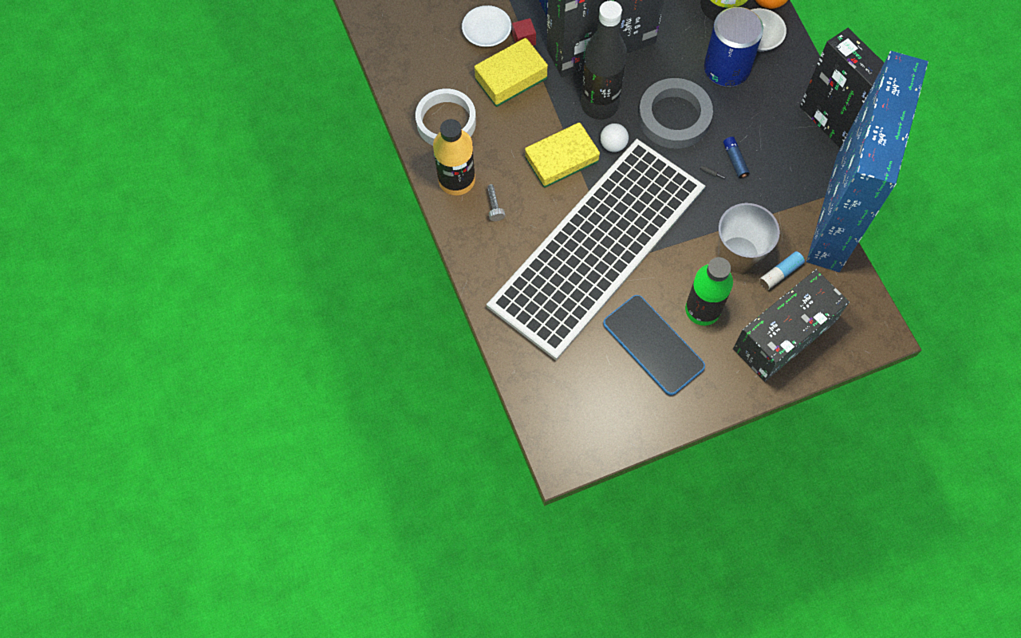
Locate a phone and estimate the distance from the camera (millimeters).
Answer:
(654,344), 1563 millimeters

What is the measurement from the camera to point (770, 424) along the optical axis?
2.312 metres

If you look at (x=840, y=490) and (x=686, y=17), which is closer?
(x=686, y=17)

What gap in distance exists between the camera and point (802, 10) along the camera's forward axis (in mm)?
2707

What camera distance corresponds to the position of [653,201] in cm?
163.8

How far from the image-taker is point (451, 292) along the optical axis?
243.6 cm

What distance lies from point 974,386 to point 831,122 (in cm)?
94.8

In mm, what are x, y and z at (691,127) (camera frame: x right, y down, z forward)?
(278, -293, 1678)

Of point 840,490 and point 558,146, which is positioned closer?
point 558,146

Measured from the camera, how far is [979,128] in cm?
257.5

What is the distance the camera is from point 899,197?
2.510m

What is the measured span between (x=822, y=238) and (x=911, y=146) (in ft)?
3.847

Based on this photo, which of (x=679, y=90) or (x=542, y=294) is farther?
(x=679, y=90)

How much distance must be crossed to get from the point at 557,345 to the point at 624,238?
19.6 cm

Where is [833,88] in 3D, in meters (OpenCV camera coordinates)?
(0.474, -0.339, 1.612)

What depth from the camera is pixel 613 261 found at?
1602 millimetres

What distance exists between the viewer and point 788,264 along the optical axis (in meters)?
1.593

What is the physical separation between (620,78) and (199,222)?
4.092 ft
